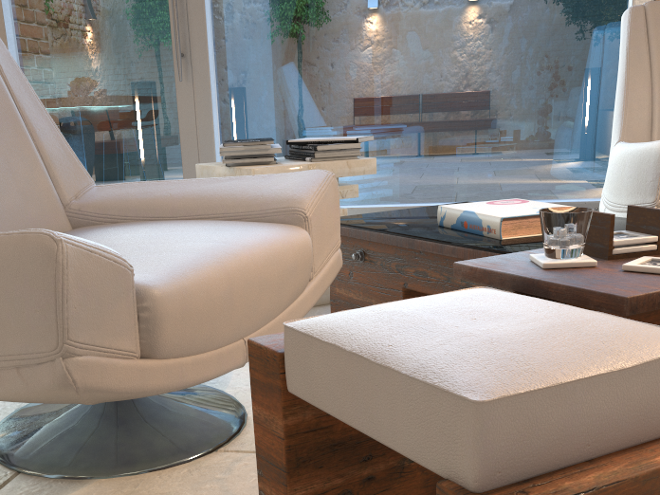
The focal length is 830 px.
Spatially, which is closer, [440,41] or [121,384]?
[121,384]

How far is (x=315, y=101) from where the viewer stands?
4000 mm

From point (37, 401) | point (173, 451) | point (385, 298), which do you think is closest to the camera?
point (37, 401)

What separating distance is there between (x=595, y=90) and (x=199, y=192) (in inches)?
91.8

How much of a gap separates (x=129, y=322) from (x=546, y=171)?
9.51 feet

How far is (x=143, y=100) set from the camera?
413 cm

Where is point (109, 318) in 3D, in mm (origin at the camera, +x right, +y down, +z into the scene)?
(-349, 110, 1290)

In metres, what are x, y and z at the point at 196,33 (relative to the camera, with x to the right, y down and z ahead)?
(-0.62, -0.97, 3.97)

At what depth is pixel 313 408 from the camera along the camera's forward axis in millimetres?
1165

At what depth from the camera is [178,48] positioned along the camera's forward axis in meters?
3.93

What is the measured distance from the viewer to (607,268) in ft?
4.81

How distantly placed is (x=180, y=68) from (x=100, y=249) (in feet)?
9.23

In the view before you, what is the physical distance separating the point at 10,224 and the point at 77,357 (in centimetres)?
83

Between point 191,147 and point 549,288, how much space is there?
2.92 meters

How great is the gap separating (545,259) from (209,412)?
0.80 m

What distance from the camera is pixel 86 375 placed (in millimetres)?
1236

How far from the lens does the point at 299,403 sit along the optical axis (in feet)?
3.77

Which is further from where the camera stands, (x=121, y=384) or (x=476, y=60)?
(x=476, y=60)

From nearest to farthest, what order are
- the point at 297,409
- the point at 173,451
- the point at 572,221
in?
the point at 297,409
the point at 572,221
the point at 173,451

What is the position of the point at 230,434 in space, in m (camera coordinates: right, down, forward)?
(-0.21, 0.40, 1.75)

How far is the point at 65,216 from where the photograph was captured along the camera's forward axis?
6.79 feet

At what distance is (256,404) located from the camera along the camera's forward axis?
121cm
